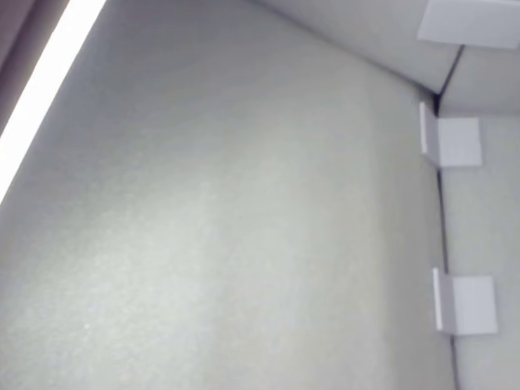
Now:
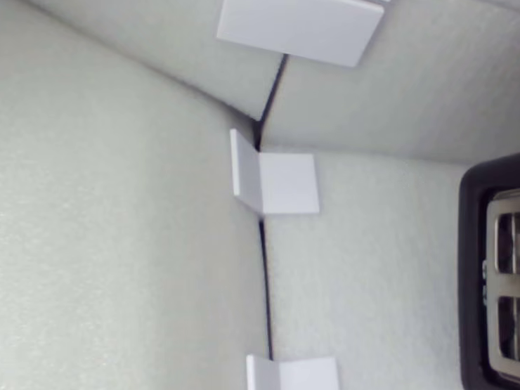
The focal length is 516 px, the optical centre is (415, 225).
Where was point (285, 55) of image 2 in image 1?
[462, 46]
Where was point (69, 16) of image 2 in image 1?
[320, 31]
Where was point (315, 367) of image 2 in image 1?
[478, 283]
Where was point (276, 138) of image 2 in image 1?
[450, 106]
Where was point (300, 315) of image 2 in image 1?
[467, 243]
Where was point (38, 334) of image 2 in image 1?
[324, 242]
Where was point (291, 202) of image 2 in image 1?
[461, 157]
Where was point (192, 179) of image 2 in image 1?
[396, 142]
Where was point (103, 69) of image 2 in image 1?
[341, 67]
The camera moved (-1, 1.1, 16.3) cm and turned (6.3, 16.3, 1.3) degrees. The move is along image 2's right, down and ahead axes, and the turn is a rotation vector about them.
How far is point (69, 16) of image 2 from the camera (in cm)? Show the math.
Match in image 1: (320, 31)
Lens distortion: small
Without the rotation = (320, 31) rotated by (-6.3, -16.3, -1.3) degrees = (158, 82)
Disparity in x = 158 − 69 = 89 px
Pixels from centre = 158 − 415 = -257 px
Depth = (focal length × move right − pixels from centre × move ahead) ÷ disparity = (516 × (-1) − (-257) × 16.3) ÷ 89 = (-516 − (-4189.1)) ÷ 89 = 3673.1 ÷ 89 = 41.3 cm
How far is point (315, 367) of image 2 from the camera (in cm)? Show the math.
Match in image 1: (478, 283)
Lens distortion: small
Without the rotation = (478, 283) rotated by (-6.3, -16.3, -1.3) degrees = (332, 342)
Disparity in y = 342 − 367 = -25 px
Pixels from centre = 342 − 225 = 117 px
Depth = (focal length × move down − pixels from centre × move ahead) ÷ disparity = (516 × 1.1 − 117 × 16.3) ÷ (-25) = (567.6 − 1907.1) ÷ (-25) = -1339.5 ÷ (-25) = 53.6 cm
